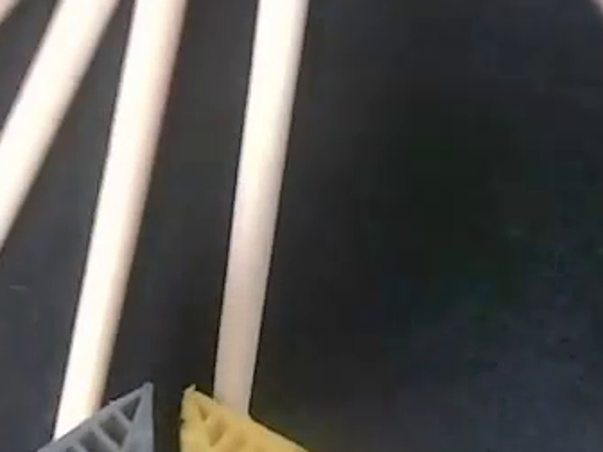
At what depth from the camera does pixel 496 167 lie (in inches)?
4.87

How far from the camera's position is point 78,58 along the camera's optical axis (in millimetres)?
116

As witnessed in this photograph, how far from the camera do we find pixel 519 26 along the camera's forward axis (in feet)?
0.387

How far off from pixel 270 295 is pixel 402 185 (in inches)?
1.04

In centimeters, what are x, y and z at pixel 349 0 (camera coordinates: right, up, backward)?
(0.6, 3.1, -11.6)

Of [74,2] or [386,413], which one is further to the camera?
[386,413]

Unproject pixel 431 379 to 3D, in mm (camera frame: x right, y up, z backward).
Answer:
(21, -25, -133)

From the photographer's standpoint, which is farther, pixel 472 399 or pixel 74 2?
pixel 472 399

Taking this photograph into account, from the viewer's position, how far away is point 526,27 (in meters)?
0.118

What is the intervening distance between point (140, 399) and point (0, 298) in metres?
0.027

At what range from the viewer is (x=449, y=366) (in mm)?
133

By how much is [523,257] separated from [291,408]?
4.4cm

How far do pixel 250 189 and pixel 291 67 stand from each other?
1.9 cm

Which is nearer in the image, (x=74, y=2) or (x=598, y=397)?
(x=74, y=2)

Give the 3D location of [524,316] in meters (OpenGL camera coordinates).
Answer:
(0.035, -0.014, -0.131)

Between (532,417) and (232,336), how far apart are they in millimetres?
52

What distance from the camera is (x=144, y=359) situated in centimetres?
13.0

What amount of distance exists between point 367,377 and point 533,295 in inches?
1.15

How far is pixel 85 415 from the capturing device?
13.1 centimetres

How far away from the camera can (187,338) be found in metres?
0.129

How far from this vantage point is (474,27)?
11.8 cm
